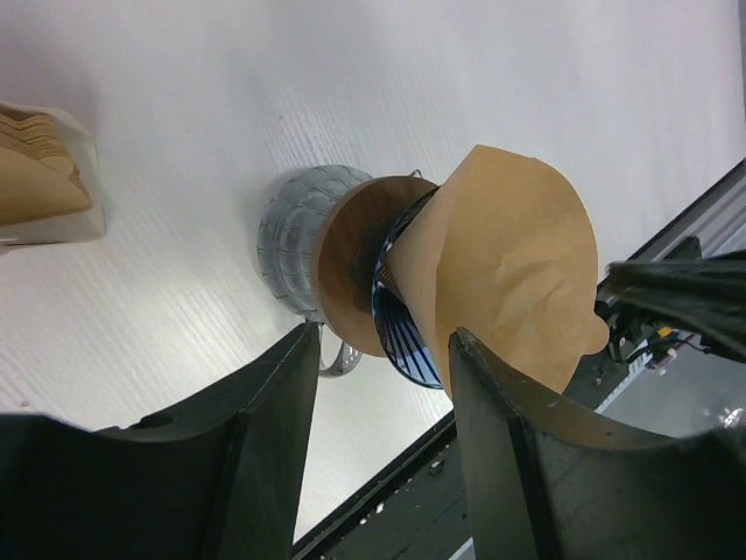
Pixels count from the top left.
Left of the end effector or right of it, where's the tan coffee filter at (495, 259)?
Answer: Right, judging by the image.
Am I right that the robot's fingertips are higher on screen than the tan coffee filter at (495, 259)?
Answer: No.
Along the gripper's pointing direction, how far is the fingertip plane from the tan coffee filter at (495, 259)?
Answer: The tan coffee filter at (495, 259): 34 millimeters.
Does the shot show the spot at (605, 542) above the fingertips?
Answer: No.
